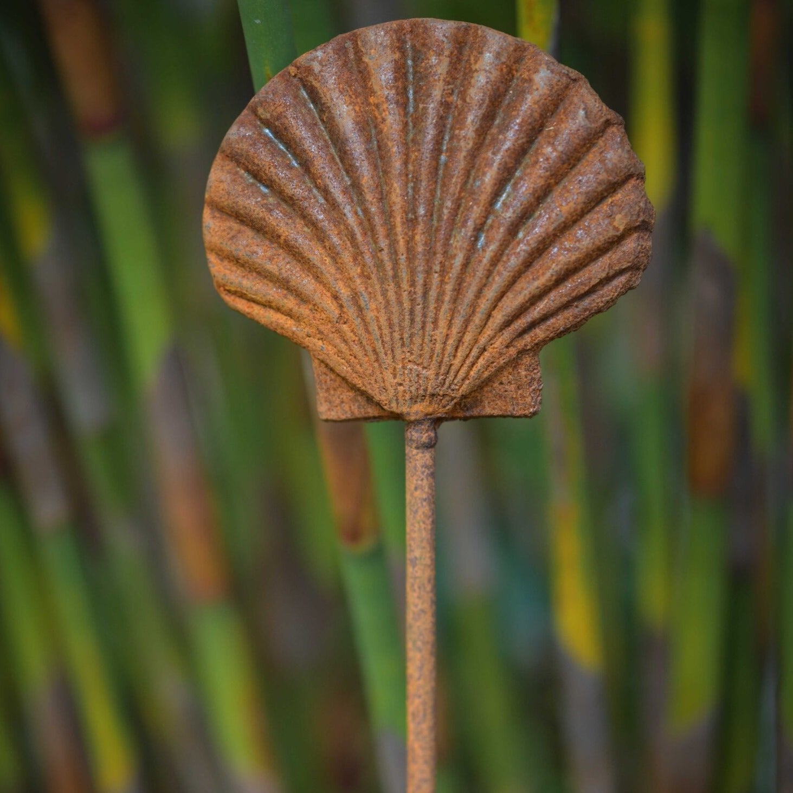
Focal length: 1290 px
Prompt: open gripper how much for the rusty metal shell sculpture? (in centimeters)
Response: about 8 cm

Prompt: Range to the rusty metal shell sculpture? (in centimeters)
Response: about 24 cm

